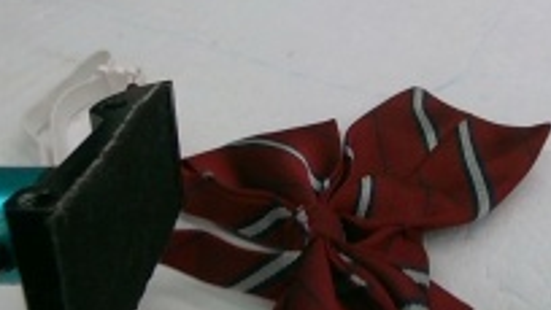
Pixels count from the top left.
Comparing the spot at pixel column 349, row 265 with the spot at pixel column 376, row 203, the nearer to the camera is the spot at pixel column 349, row 265.
The spot at pixel column 349, row 265 and the spot at pixel column 392, row 57 are 13.6 cm apart.
Looking at the spot at pixel column 252, row 179 and the spot at pixel column 130, row 225, what sits nearer the lens is the spot at pixel column 130, row 225.
Of the spot at pixel column 392, row 57 and the spot at pixel column 403, row 144, the camera is closer to the spot at pixel column 403, row 144.
The estimated depth of the spot at pixel column 260, row 184 from the camera is 19.0 cm.
